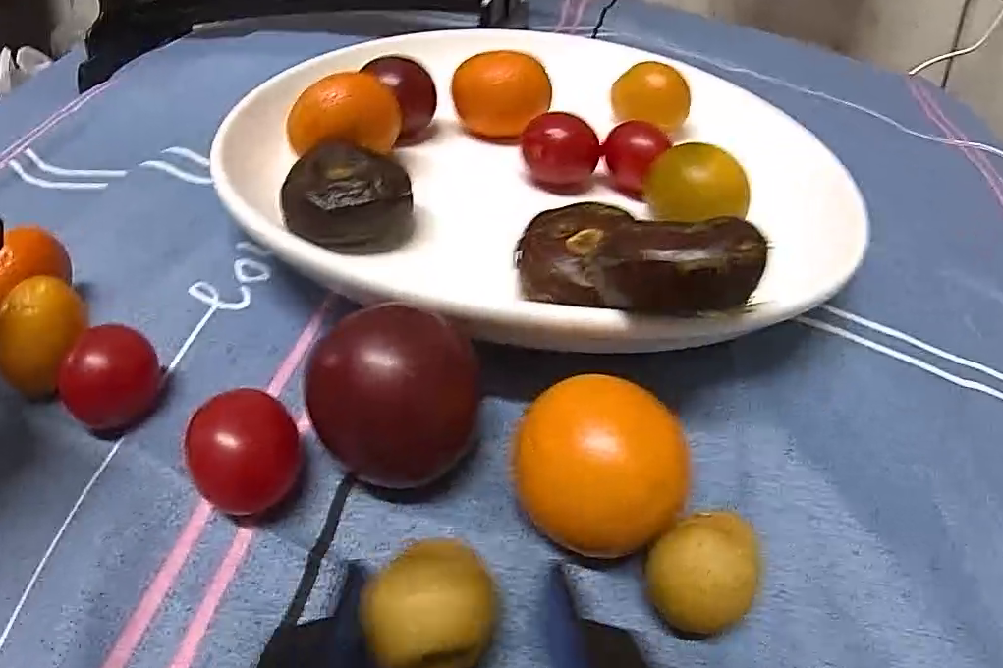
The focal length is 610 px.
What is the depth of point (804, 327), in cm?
18.4
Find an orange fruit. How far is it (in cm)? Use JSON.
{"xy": [602, 465], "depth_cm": 11.5}
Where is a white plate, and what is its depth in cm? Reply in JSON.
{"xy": [836, 217], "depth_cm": 18.5}
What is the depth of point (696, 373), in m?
0.168
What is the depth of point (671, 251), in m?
0.118
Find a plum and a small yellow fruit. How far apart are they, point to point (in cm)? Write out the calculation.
Plum: pixel (392, 396), depth ≈ 12.3 cm
Small yellow fruit: pixel (426, 609), depth ≈ 10.6 cm
Offset across the image ≈ 4.0 cm
Depth offset = 12.3 - 10.6 = 1.7 cm
Distance = √(offset across the image² + depth offset²) = √(4.0² + 1.7²) = 4.3 cm
